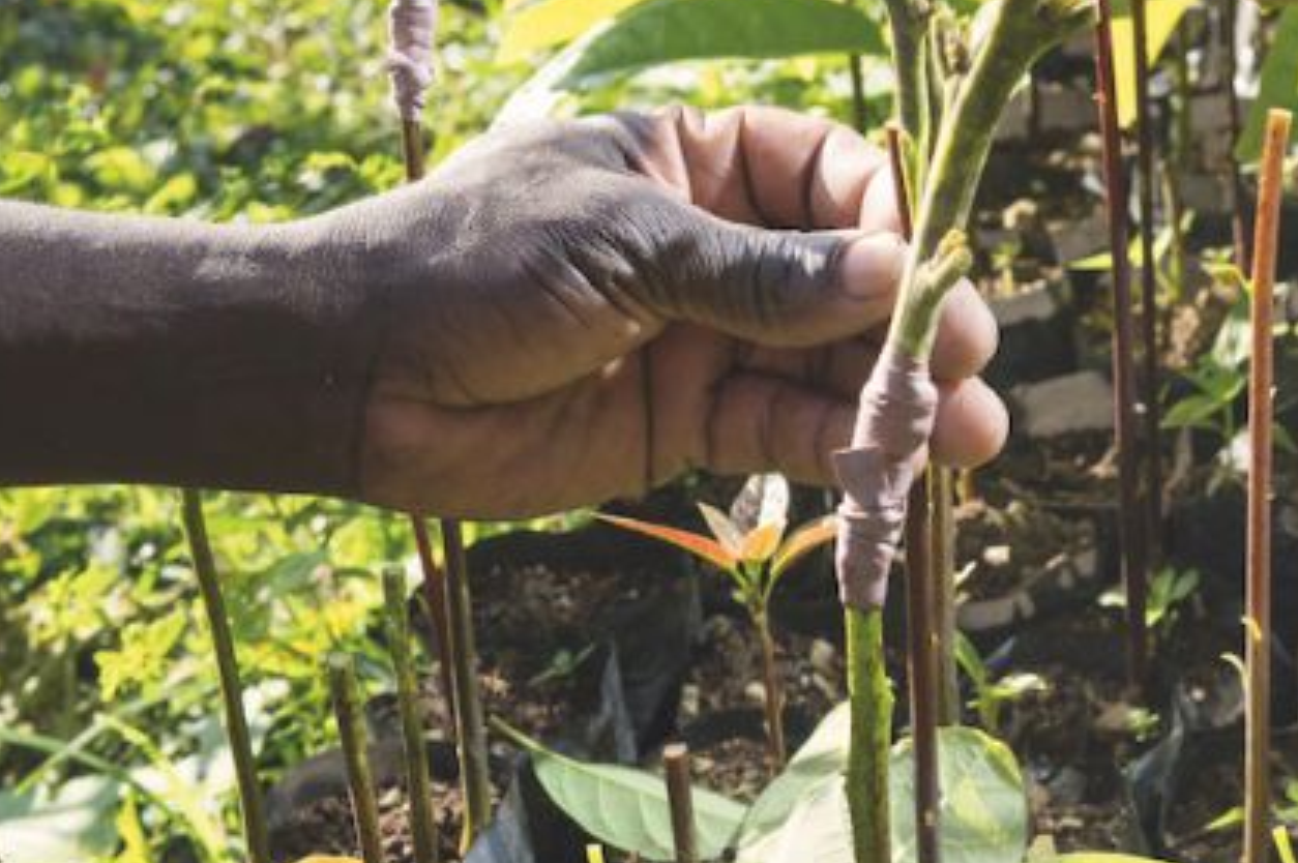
the grafting tape wrap at column 880, row 473 or the green stem at column 246, row 777 farther away: green stem
depth to the surface at column 32, row 277 (cm): 106
closer to camera (the surface at column 479, row 215 vs the surface at column 1038, row 631): surface at column 479, row 215
the surface at column 523, row 600 camera range (cm): 143
the grafting tape wrap at column 880, row 473 distance from the green stem at column 246, row 777 (cm): 34
